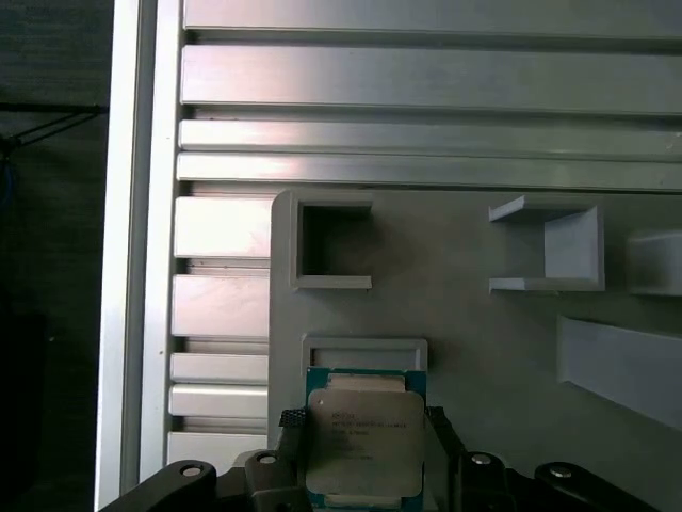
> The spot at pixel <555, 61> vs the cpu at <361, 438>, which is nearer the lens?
the cpu at <361, 438>
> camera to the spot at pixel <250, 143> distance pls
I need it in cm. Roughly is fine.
22 cm
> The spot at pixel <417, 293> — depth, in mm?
207 mm
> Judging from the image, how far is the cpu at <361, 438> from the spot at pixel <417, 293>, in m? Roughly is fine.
0.08 m
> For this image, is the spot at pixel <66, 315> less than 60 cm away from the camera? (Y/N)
N
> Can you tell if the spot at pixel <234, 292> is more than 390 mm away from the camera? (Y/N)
N
